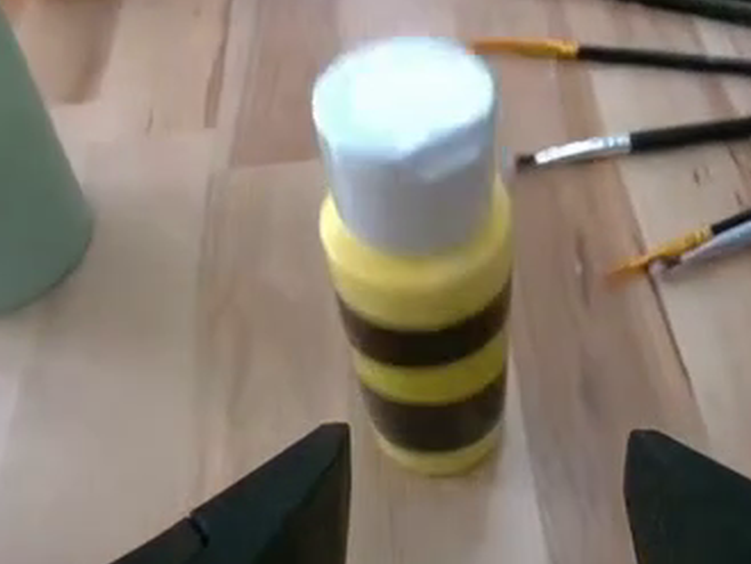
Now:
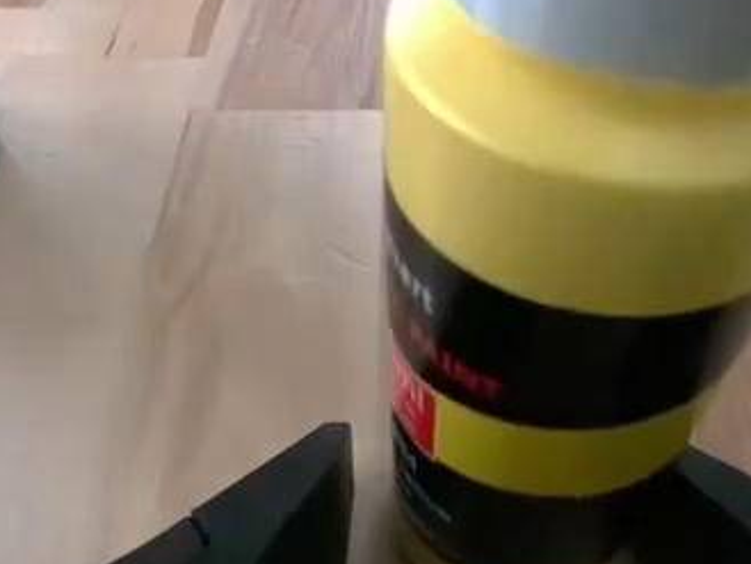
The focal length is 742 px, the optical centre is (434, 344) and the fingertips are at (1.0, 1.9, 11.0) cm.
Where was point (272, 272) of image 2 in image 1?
[277, 287]
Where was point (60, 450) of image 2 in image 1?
[165, 420]
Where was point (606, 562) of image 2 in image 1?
[491, 429]
